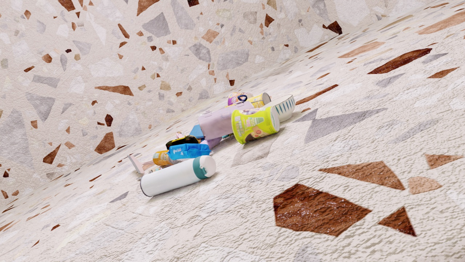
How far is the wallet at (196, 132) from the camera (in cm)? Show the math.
Opposite edges: (191, 130), (204, 139)
Physical size: about 6.3 cm
Size in pixels = sqrt((204 - 191)^2 + (139 - 130)^2) = 16 px
Focal length: about 330 px
Distance from the camera = focal length * physical size / size in pixels = 330 * 6.3 / 16 = 129.9 cm
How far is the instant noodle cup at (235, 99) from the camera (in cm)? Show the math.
Opposite edges: (227, 104), (252, 94)
Physical size: about 12.6 cm
Size in pixels = sqrt((252 - 227)^2 + (104 - 94)^2) = 27 px
Distance from the camera = focal length * physical size / size in pixels = 330 * 12.6 / 27 = 154.0 cm
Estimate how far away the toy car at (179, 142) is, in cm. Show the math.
Opposite edges: (165, 145), (197, 138)
Physical size: about 12.6 cm
Size in pixels = sqrt((197 - 165)^2 + (145 - 138)^2) = 33 px
Distance from the camera = focal length * physical size / size in pixels = 330 * 12.6 / 33 = 126.0 cm
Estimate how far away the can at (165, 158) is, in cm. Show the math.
Opposite edges: (155, 164), (179, 160)
Physical size: about 9.2 cm
Size in pixels = sqrt((179 - 155)^2 + (164 - 160)^2) = 24 px
Distance from the camera = focal length * physical size / size in pixels = 330 * 9.2 / 24 = 126.5 cm
